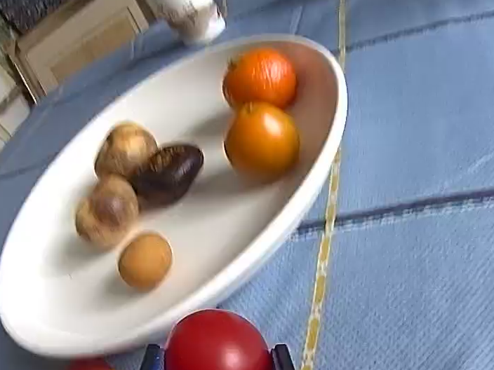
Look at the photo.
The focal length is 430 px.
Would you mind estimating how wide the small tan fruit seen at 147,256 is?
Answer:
0.029 m
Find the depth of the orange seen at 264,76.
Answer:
0.238 m
